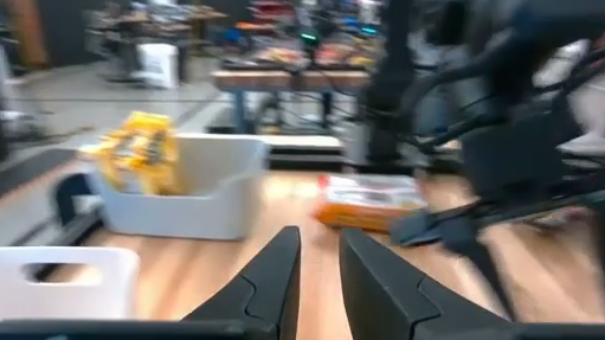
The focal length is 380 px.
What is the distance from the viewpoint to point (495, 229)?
464 millimetres

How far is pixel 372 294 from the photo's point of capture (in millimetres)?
77

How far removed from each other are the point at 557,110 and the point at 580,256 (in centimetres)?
26.9

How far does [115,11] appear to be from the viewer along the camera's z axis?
5258 millimetres

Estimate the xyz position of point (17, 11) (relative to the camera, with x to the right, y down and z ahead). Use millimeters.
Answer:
(-3598, -2002, 4703)

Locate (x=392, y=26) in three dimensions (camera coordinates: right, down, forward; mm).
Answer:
(120, -192, 520)

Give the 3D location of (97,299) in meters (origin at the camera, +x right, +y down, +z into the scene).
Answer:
(-0.162, 0.102, 0.294)

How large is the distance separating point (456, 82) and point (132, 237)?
38.2 centimetres

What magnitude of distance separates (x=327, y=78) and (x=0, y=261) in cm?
143.9

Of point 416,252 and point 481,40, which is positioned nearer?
point 481,40

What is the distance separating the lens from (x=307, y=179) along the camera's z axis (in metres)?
0.60

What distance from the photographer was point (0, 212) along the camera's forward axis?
90.21 inches

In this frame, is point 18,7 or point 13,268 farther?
point 18,7

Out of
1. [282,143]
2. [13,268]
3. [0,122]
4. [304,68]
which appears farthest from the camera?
[0,122]

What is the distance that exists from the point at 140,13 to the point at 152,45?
46.8 centimetres

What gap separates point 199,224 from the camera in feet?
1.36

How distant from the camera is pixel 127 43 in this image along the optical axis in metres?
5.42

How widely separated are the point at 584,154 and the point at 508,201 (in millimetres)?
501

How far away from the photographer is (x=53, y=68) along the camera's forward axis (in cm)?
520.8

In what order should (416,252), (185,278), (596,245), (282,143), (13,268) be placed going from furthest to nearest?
(282,143) > (416,252) > (185,278) > (13,268) > (596,245)

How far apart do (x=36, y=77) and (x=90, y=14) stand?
1.19m

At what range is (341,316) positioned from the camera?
331 mm
